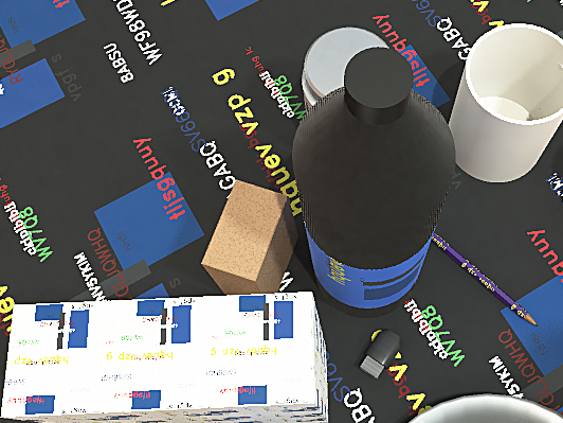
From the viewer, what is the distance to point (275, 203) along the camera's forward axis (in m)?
0.509

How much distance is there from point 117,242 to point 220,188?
9.9cm

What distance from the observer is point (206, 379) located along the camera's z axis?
36.8cm

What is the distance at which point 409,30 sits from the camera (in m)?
0.663

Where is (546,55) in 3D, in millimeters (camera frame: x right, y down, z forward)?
(212, -125, 541)

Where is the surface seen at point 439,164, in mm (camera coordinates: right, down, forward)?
(80, -24, 348)

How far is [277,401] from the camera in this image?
1.181 ft

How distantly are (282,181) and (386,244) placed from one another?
0.254 metres

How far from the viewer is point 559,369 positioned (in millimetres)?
544

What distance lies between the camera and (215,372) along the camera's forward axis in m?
0.368

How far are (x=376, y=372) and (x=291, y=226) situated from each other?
0.134 meters

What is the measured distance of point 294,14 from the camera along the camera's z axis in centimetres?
68.1

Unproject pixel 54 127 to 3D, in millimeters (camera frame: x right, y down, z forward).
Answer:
(-207, -77, 662)

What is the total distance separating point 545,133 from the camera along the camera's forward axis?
1.701 ft

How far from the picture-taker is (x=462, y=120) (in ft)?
1.805
